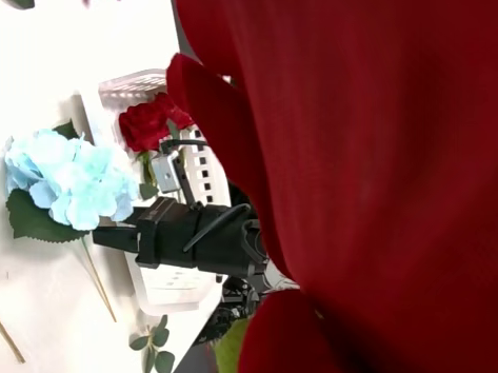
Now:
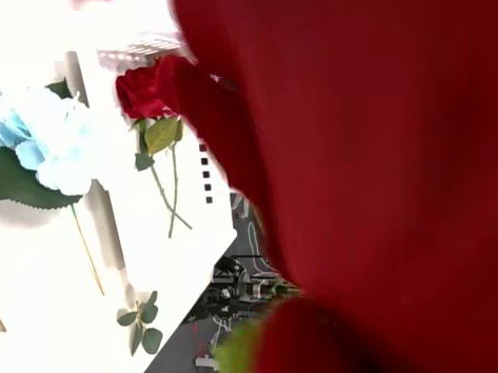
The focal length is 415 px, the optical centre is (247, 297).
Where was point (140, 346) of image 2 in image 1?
[153, 369]
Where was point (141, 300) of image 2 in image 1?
[152, 325]
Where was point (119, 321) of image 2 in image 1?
[131, 346]
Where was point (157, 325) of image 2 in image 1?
[169, 347]
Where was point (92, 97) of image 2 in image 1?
[96, 135]
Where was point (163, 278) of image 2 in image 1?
[172, 302]
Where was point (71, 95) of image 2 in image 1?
[77, 135]
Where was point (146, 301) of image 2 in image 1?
[157, 325]
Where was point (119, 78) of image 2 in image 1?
[121, 115]
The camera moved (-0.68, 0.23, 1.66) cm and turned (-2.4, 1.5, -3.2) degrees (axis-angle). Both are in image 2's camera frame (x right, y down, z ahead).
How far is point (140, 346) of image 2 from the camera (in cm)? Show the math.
Match in image 1: (153, 369)
Lens distortion: small
Corrected for the turn = (153, 369) rotated by (2.4, -1.5, 3.2) degrees = (139, 346)
Shift in x = 139 - 140 = -1 px, too small to triangulate
Estimated depth ≈ 72.2 cm
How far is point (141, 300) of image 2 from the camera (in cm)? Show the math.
Match in image 1: (152, 325)
Lens distortion: small
Corrected for the turn = (152, 325) rotated by (2.4, -1.5, 3.2) degrees = (140, 302)
Shift in y = 302 - 300 = 2 px, too small to triangulate
Estimated depth ≈ 71.6 cm
